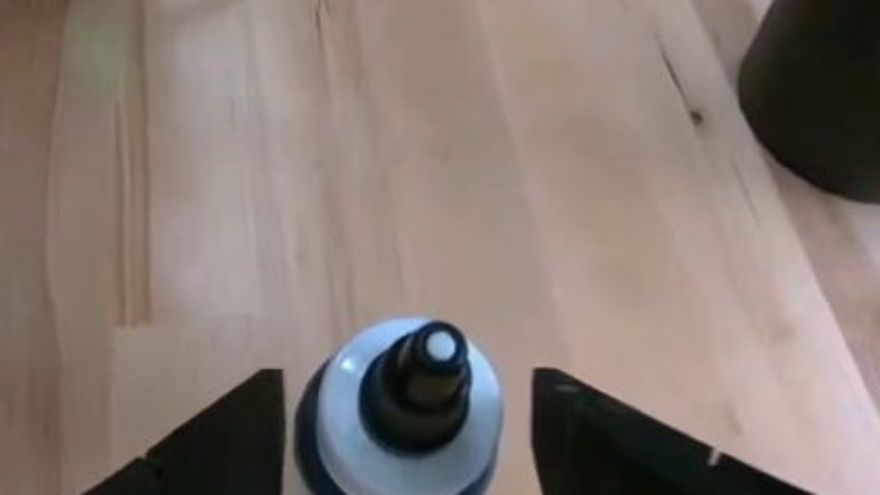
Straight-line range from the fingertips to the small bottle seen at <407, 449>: 1.8 cm.
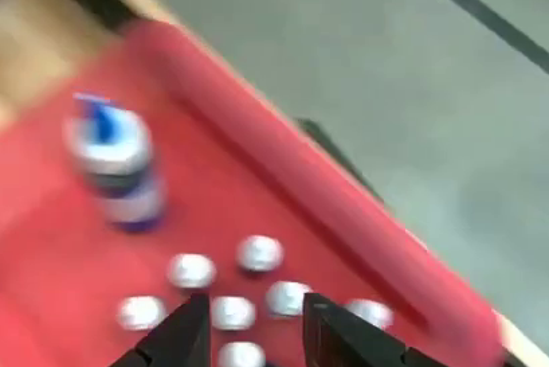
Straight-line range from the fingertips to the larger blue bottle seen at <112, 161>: 10.8 cm.
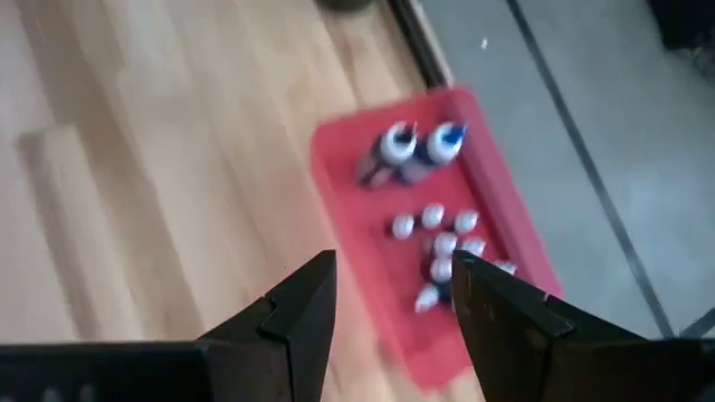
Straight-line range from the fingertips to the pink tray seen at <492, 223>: 33.8 cm.
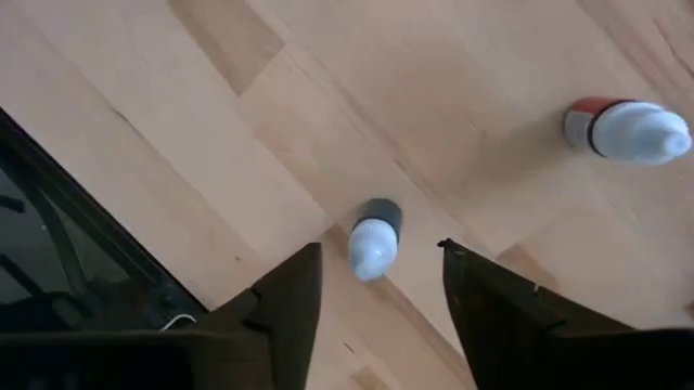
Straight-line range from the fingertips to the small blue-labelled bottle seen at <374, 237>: 1.6 cm.
